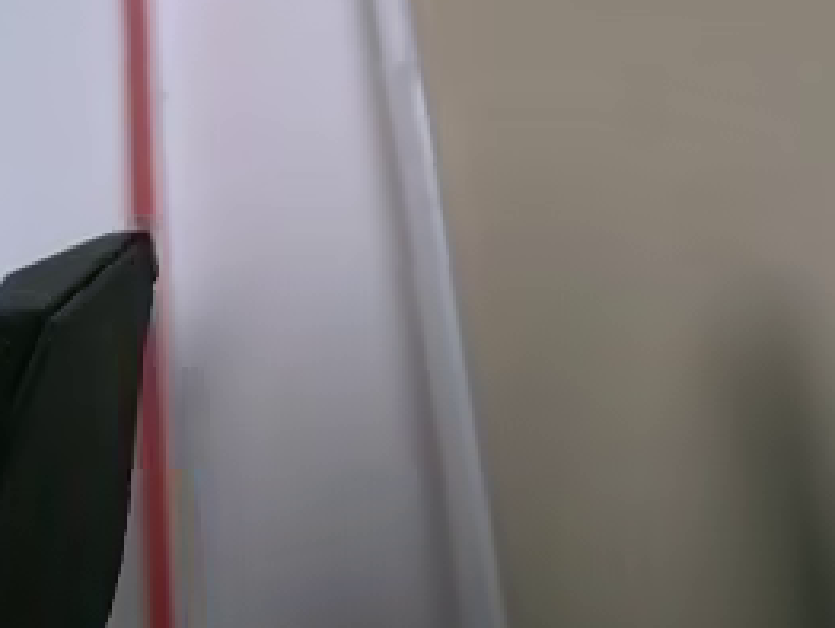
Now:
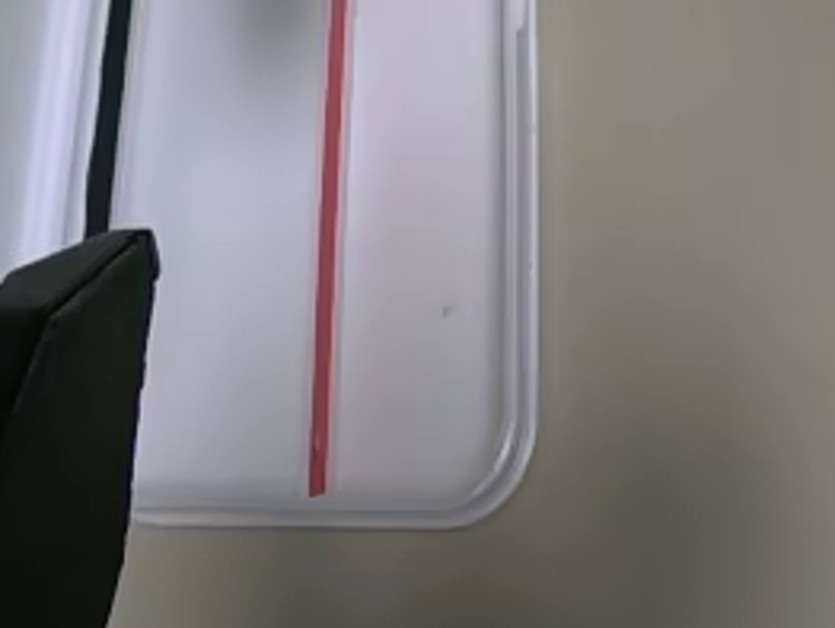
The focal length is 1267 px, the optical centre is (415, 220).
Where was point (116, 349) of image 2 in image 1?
on the gripper
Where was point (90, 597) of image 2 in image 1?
on the gripper
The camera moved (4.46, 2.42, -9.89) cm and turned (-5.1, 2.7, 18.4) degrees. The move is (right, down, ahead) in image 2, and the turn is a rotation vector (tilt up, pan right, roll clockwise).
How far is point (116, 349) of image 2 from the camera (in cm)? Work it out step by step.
In image 1: it moves with the camera, so can't triangulate
Depth ≈ 11.4 cm
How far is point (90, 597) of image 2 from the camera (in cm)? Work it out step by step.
In image 1: it moves with the camera, so can't triangulate
Depth ≈ 10.3 cm
